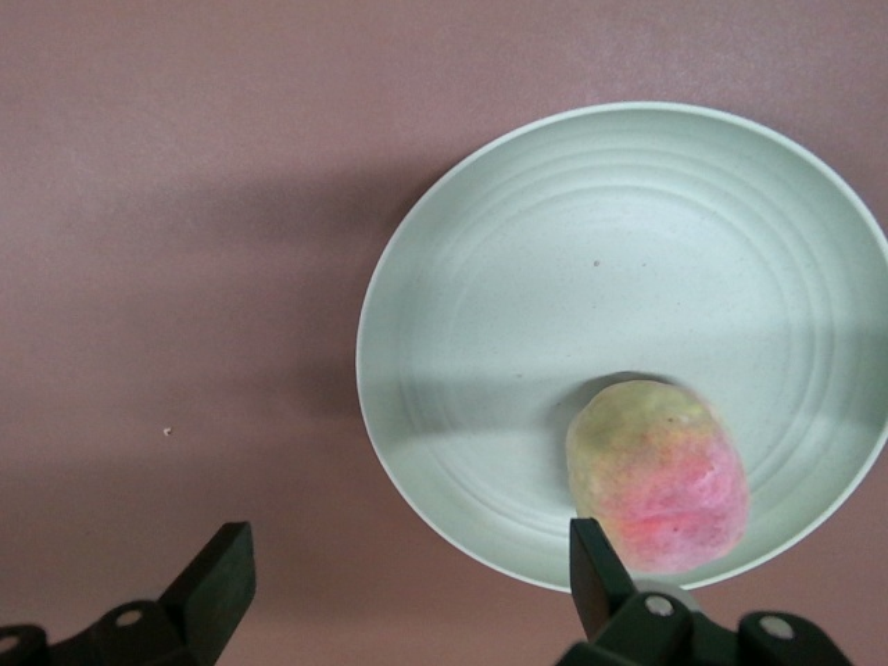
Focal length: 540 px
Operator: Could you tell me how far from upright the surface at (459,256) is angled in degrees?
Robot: ~73 degrees
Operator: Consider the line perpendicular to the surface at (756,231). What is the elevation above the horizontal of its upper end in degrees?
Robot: ~75 degrees
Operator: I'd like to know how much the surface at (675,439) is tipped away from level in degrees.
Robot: ~55 degrees
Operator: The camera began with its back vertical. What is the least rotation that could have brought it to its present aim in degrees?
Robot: ~70 degrees
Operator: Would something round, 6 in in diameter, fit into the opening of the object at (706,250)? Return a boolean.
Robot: true
